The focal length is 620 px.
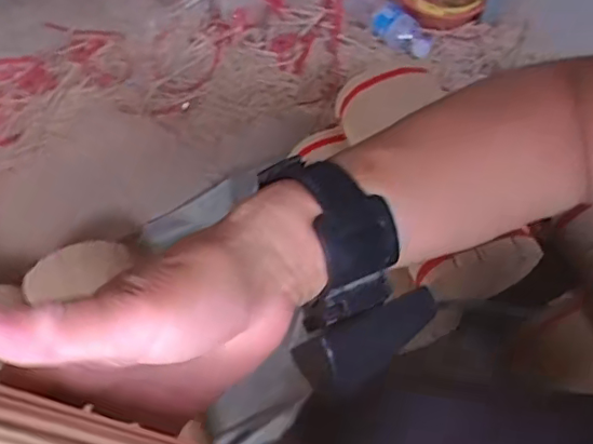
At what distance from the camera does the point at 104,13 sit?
4.427 feet

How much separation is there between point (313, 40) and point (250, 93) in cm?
18.2

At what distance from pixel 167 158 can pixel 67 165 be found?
0.168 metres

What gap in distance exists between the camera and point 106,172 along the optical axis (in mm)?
1065

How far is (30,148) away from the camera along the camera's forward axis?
3.462ft

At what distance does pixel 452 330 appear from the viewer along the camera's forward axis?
83.5 cm

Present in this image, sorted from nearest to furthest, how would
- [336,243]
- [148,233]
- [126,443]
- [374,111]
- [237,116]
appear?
1. [126,443]
2. [336,243]
3. [374,111]
4. [148,233]
5. [237,116]

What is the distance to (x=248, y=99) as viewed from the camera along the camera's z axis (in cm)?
111.6

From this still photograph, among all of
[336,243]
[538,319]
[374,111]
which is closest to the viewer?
[336,243]

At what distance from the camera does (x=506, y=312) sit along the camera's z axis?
2.661 ft

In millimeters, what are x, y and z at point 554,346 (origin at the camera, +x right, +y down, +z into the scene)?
(307, 148, 745)

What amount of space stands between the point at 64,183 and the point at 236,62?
0.369 m

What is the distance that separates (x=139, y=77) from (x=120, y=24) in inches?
12.52

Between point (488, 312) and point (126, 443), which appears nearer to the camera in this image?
point (126, 443)

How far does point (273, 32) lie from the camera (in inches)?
46.44

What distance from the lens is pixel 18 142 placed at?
3.472ft

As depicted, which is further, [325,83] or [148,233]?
[325,83]

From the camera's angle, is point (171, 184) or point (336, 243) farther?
point (171, 184)

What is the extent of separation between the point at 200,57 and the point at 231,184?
29.9cm

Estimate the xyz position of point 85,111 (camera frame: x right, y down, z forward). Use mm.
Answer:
(-357, -187, 1055)

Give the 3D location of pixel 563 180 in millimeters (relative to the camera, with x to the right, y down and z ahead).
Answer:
(132, -20, 308)

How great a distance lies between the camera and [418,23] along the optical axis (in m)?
1.225

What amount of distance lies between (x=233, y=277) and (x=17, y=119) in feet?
3.184
